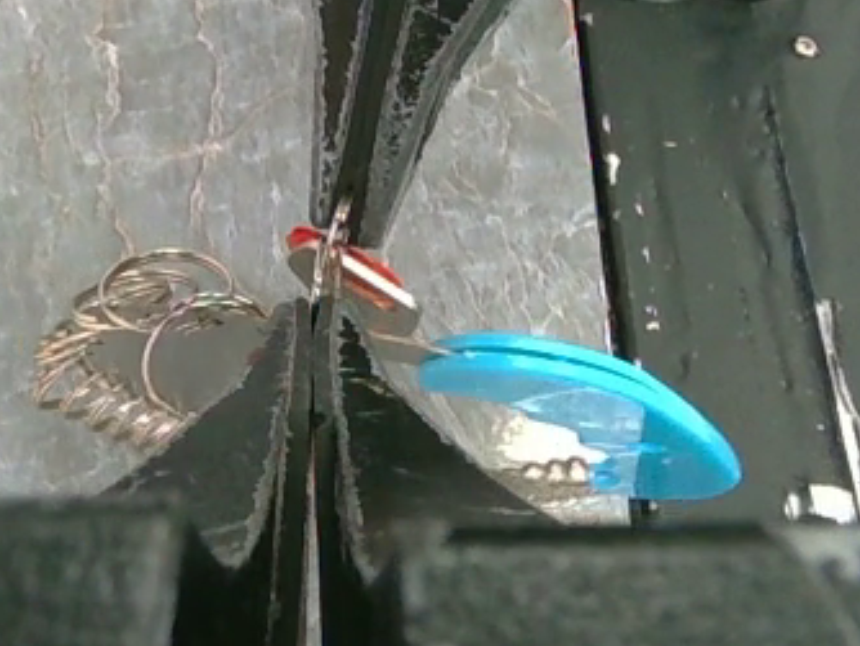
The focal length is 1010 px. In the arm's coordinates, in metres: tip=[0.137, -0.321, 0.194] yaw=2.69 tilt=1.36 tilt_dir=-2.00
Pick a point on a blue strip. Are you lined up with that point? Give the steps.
Blue strip: at (583, 407)
Spot straight below the gripper: (387, 531)
Offset right in the picture ≈ 0.042 m
Offset up in the picture ≈ -0.004 m
Picture right, in the arm's axes = (cos(yaw), sin(yaw)) = (cos(2.69), sin(2.69)) = (-0.900, 0.436)
Picture up, in the arm's axes = (-sin(yaw), cos(yaw)) = (-0.436, -0.900)
Move = offset right · picture right + offset up · picture up = 0.042 · (-0.900, 0.436) + (-0.004) · (-0.436, -0.900) = (-0.036, 0.022) m
Goal = tip + move = (0.137, -0.321) + (-0.036, 0.022) = (0.101, -0.299) m
Distance to move = √((-0.036)² + 0.022²) = 0.042 m
Lined up (within 0.02 m)? 0.042 ≥ 0.02, so no
